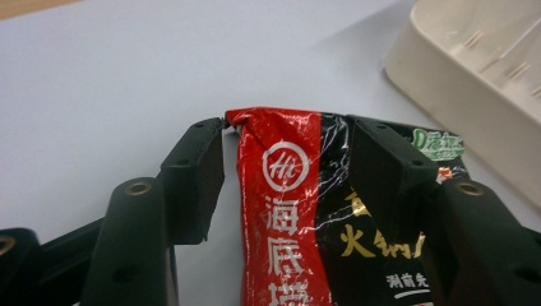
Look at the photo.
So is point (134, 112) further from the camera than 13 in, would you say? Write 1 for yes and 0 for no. 0
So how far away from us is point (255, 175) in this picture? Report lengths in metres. 0.137 m
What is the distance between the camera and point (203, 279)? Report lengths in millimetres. 132 mm
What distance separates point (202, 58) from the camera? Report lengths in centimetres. 20.2 cm
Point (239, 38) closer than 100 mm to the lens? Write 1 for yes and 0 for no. 0
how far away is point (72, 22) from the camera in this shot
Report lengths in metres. 0.193 m
